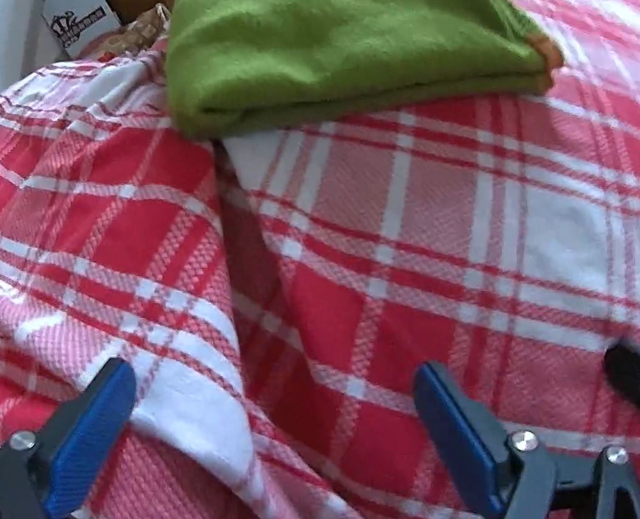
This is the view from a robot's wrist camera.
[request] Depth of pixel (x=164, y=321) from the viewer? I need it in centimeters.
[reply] 11.3
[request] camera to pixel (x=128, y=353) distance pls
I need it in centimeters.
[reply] 10.4
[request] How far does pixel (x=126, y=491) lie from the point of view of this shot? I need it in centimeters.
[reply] 8.5
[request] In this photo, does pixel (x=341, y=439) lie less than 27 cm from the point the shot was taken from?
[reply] yes
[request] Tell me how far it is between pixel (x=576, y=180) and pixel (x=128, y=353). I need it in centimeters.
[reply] 19.5
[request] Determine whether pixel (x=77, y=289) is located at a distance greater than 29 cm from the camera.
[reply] no
